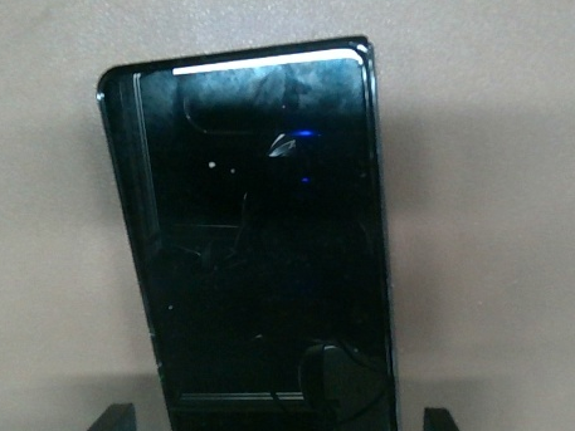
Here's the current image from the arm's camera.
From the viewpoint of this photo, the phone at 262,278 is 0.14 m away.
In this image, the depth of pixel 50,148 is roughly 0.14 m.
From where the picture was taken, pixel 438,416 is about 0.13 m away.
